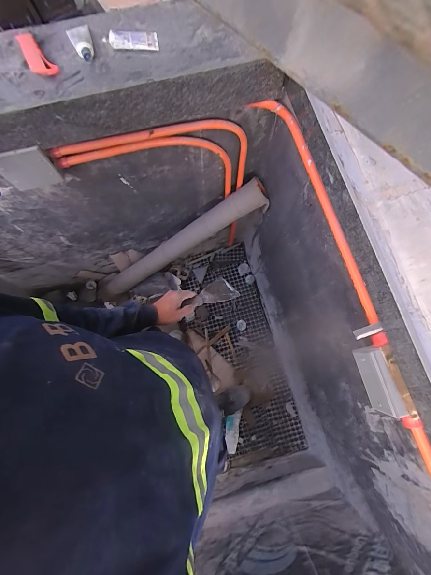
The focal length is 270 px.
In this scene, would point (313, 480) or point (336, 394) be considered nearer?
point (336, 394)

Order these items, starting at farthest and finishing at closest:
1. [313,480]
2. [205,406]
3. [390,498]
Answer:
[313,480]
[390,498]
[205,406]

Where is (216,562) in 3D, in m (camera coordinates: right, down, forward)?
(0.002, 0.924, 0.904)

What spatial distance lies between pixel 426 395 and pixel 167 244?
105.4 cm

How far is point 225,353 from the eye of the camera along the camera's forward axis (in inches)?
59.30

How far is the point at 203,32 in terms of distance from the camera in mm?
603

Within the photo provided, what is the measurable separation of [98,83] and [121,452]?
626 mm

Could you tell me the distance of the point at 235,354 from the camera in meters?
1.505

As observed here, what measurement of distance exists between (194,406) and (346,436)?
2.484 feet

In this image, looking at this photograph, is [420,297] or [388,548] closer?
[420,297]

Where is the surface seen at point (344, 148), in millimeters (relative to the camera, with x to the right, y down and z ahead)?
(257, -277, 534)

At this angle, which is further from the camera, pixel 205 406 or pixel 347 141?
pixel 347 141

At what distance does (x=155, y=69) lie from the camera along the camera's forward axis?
539mm

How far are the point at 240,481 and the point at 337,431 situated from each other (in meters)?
0.592

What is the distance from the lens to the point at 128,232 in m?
1.209

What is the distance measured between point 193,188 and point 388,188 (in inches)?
26.73

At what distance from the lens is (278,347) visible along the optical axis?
1.483m

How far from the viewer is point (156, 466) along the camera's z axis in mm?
234

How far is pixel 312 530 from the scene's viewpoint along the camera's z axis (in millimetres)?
926

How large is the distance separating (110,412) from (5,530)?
10.4 cm

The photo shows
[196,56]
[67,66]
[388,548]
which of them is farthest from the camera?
[388,548]

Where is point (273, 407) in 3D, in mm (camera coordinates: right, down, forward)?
(312, 640, 1438)

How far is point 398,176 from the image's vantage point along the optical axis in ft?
1.693
